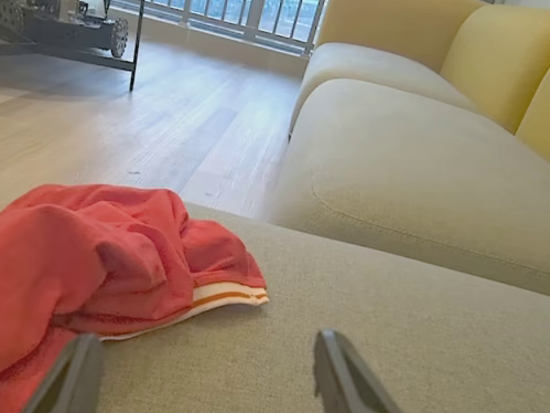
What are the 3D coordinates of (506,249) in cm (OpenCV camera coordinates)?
(29.1, 5.6, 72.2)

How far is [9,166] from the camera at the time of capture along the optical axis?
139.7 cm

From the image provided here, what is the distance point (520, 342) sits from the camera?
403 mm

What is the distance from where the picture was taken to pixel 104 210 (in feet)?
1.09

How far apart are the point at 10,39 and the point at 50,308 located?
274.6cm

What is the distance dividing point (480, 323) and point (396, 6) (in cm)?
270.9

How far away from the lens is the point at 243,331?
1.067ft

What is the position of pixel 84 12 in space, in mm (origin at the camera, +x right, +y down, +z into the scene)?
(-1026, -1036, 2985)

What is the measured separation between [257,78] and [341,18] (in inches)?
25.92

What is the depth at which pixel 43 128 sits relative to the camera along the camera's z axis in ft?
5.60

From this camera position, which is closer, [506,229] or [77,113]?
[506,229]

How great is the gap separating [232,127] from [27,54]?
106.8 cm

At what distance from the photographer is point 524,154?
50.08 inches

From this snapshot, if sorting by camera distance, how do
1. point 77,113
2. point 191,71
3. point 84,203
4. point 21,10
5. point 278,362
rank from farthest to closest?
point 191,71 > point 21,10 > point 77,113 > point 84,203 > point 278,362

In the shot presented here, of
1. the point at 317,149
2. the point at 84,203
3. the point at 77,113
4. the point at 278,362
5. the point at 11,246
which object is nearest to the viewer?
the point at 11,246

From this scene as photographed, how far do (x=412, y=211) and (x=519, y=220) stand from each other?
0.516ft

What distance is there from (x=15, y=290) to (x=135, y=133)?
5.735ft

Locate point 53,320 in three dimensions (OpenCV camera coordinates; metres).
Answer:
(-0.113, 0.057, 0.261)

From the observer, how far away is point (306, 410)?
27.5cm

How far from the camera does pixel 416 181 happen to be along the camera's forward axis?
80.4cm

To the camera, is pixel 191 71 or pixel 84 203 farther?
pixel 191 71

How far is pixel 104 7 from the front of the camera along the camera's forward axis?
3025mm

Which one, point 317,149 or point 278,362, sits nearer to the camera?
point 278,362
